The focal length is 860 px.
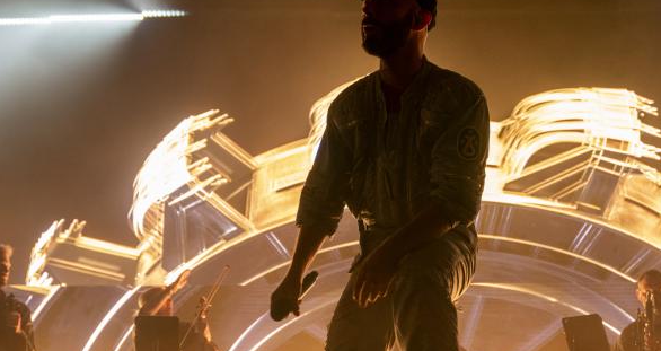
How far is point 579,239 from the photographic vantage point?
21.3 feet

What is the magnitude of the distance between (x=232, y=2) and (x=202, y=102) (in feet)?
3.15

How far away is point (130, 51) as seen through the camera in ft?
25.5

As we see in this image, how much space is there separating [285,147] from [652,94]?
10.2 ft

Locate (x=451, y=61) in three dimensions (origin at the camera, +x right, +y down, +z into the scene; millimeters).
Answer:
(1061, -996, 7403)

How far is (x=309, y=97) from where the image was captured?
24.2ft

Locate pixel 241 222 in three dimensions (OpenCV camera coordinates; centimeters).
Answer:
(-70, 38, 692)

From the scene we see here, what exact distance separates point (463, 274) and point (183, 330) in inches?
163

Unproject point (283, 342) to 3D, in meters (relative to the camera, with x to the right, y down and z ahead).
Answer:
(-0.34, 1.21, 6.29)

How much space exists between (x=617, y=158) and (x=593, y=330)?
82.8 inches

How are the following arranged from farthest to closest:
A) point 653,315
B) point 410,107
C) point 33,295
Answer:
point 33,295, point 653,315, point 410,107

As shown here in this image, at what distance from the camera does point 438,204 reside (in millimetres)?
2073

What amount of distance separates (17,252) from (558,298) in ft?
14.5

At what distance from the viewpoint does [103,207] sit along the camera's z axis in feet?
24.0

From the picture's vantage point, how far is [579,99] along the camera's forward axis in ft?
23.0

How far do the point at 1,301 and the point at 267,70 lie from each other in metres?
2.95

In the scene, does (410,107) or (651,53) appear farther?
(651,53)

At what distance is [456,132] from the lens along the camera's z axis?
215 cm

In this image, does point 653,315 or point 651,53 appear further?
point 651,53

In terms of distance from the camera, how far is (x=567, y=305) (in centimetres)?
624

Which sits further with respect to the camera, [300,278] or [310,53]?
[310,53]

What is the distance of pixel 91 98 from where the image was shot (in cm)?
773

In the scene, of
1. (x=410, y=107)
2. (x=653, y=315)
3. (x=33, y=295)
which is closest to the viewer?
(x=410, y=107)
